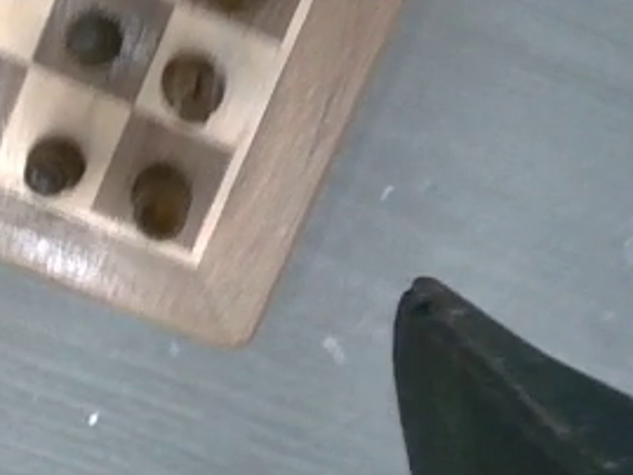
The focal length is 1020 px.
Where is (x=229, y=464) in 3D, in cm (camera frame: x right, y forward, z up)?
(-2.8, 32.0, -7.0)

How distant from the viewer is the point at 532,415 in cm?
9.4

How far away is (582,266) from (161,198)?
0.132 m

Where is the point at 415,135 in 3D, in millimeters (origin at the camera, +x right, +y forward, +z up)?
(28, 305, 31)

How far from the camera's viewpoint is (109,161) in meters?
0.271

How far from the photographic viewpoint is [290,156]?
0.277m

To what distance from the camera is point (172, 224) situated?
10.81 inches

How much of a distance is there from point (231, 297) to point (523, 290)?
93mm

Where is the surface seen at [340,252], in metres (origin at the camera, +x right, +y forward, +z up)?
(0.006, 0.310, -0.004)

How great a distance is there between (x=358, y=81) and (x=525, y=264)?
0.274ft

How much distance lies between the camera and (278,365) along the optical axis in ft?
1.035

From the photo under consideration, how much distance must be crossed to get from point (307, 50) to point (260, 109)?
20mm

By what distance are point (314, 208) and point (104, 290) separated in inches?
2.66

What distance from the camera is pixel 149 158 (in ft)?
0.893

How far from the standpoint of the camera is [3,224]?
271mm

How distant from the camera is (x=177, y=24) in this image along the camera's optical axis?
0.265m

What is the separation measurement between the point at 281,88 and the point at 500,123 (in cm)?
7.3

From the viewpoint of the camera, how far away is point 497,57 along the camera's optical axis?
11.94 inches
